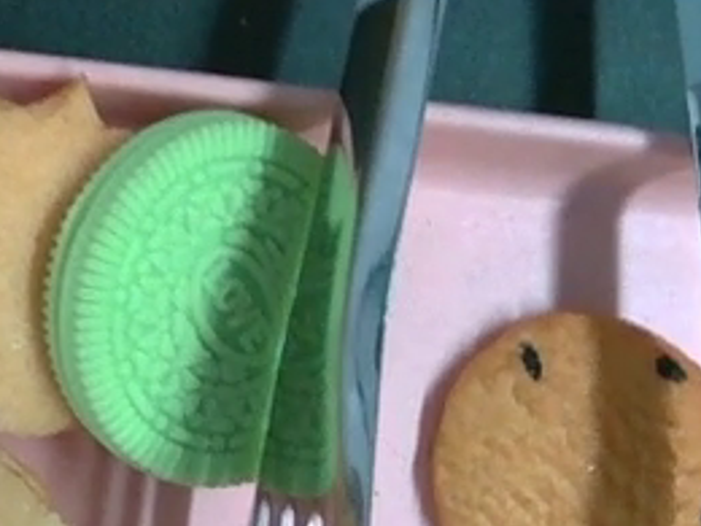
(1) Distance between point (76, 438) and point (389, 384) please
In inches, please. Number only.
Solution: 1.6
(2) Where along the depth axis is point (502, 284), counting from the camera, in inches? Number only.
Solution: 6.4
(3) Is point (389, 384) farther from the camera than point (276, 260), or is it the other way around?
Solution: point (389, 384)
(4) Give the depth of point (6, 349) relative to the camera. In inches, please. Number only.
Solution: 5.1
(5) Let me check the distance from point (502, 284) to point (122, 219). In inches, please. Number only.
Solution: 2.2
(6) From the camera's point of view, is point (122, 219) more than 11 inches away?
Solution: No.
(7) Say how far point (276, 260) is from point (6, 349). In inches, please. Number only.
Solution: 1.3
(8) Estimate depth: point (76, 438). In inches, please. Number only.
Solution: 5.8
